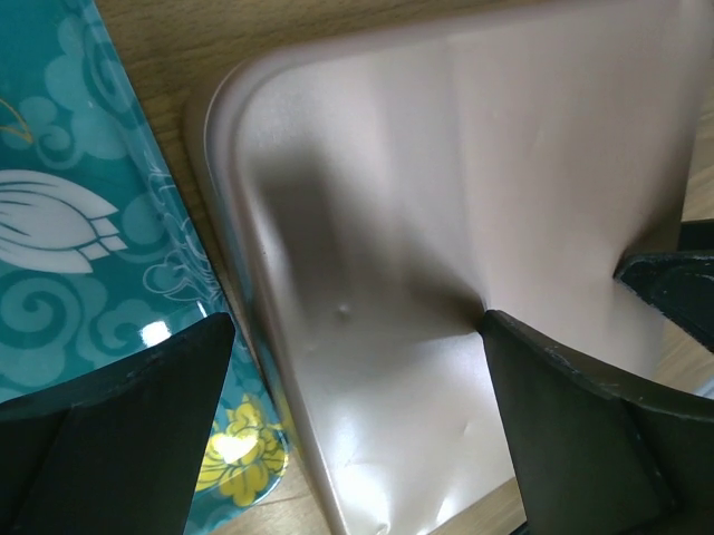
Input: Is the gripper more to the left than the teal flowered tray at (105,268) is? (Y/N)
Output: N.
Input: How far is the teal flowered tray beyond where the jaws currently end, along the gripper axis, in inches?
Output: Approx. 0.5 inches.
